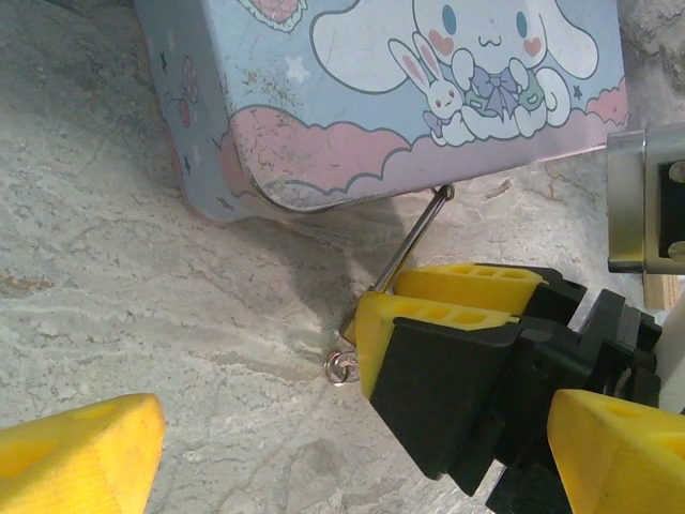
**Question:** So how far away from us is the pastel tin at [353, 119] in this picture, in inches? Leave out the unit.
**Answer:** 4.1

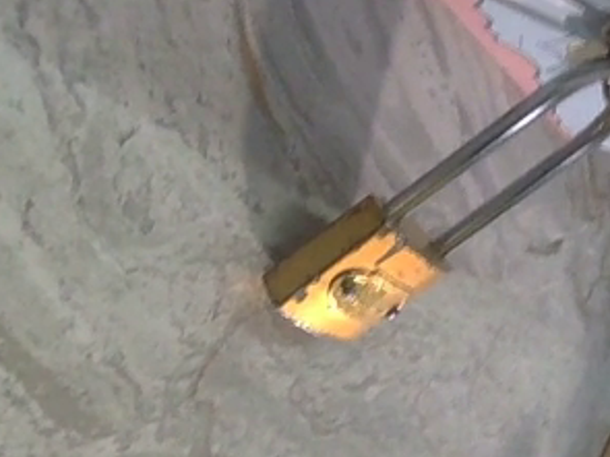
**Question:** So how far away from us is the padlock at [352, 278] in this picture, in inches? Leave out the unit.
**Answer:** 5.6

